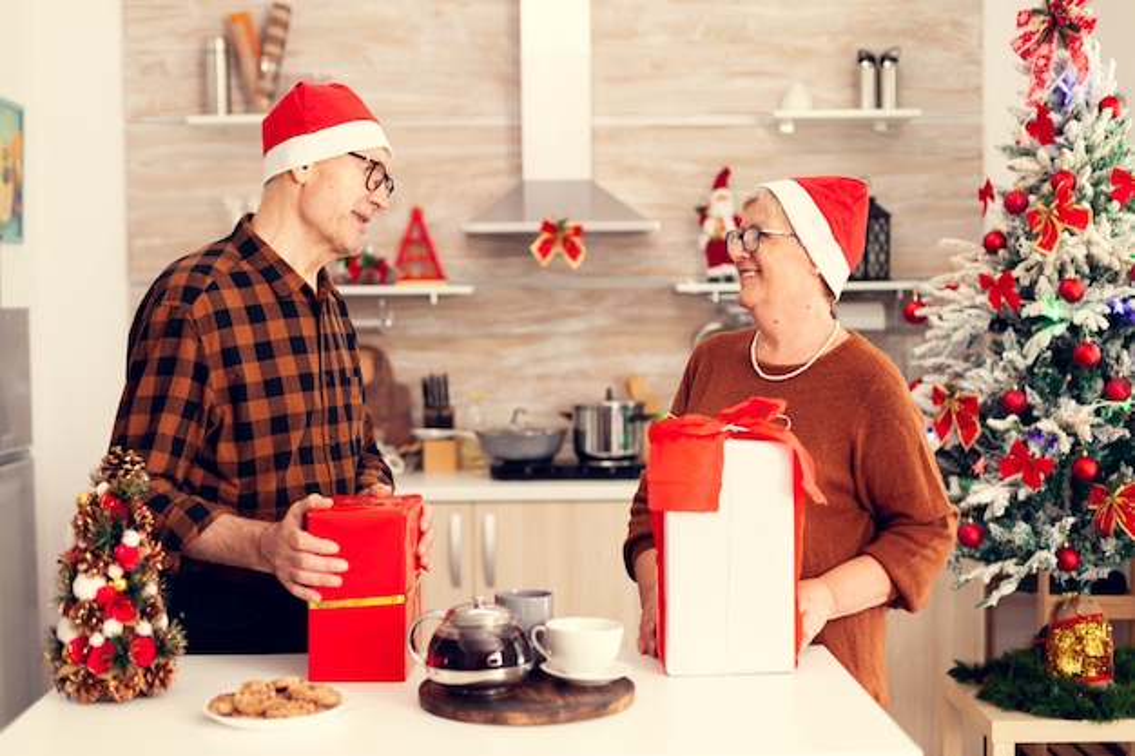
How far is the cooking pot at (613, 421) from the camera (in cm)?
443.4
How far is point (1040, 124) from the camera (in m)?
3.77
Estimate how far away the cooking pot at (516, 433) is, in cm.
439.5
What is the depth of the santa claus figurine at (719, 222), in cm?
466.4
